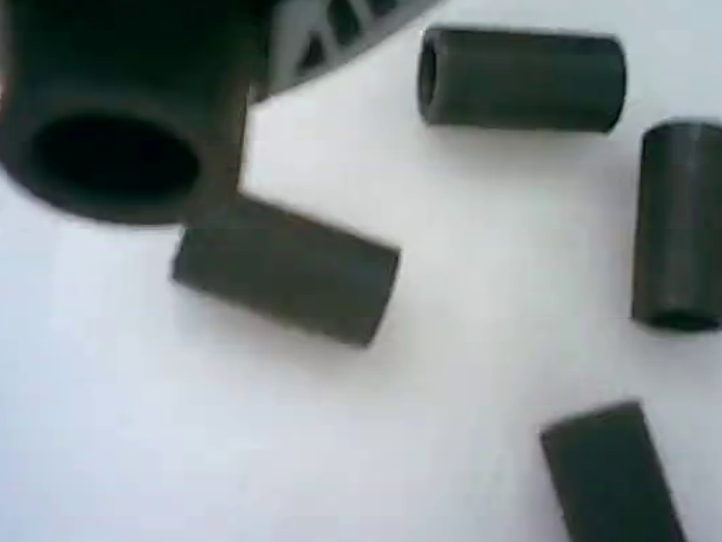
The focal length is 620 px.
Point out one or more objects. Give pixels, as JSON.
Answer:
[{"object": "matte black sleeve", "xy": [113, 134]}]

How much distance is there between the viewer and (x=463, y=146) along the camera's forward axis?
241 mm

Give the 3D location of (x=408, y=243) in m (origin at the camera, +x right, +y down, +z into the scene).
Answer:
(0.019, -0.011, 0.251)

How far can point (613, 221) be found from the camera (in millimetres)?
243

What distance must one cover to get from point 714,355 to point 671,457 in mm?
47

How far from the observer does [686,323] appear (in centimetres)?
24.4

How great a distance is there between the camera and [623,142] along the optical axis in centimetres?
23.7

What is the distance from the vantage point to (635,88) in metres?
0.232

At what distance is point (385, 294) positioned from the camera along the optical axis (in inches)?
8.60

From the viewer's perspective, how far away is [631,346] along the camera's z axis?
0.253 m

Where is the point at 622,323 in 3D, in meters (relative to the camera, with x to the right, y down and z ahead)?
(0.105, 0.021, 0.252)

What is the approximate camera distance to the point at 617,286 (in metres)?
0.249
